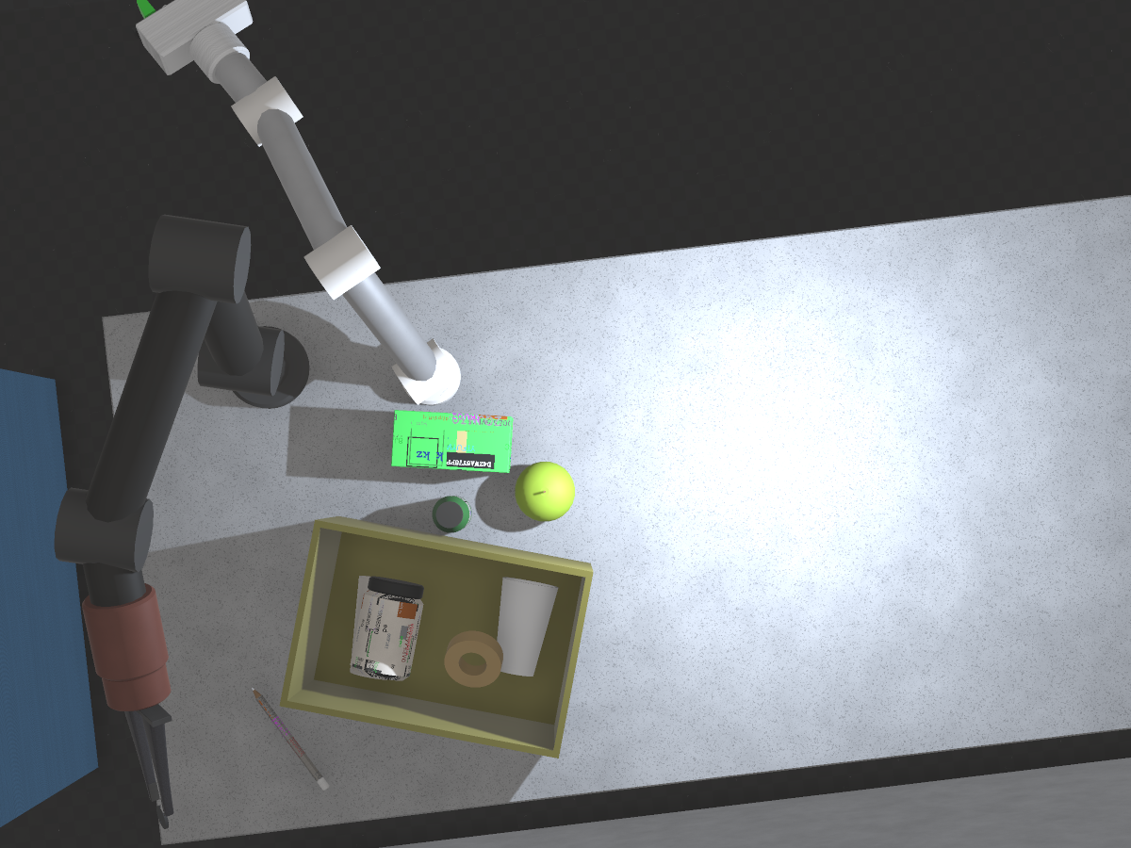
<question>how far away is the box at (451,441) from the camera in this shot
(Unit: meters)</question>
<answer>Around 2.2 m.</answer>
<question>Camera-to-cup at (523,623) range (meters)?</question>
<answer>Close to 2.2 m.</answer>
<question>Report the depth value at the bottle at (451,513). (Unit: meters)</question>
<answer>Roughly 2.2 m from the viewpoint.</answer>
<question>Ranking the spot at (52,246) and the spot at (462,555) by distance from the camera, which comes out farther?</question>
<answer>The spot at (52,246).</answer>
